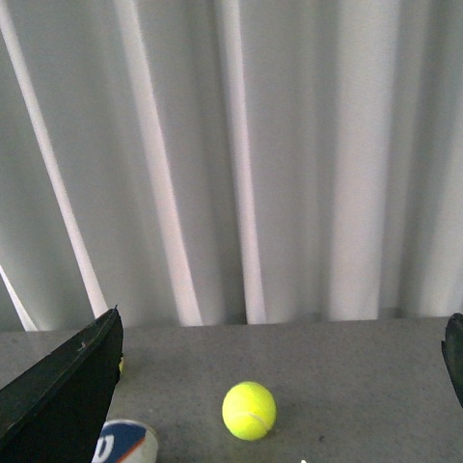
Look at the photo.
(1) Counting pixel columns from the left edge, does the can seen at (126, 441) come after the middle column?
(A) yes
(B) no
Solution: B
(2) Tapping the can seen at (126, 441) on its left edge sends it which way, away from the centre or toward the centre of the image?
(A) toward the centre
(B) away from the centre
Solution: A
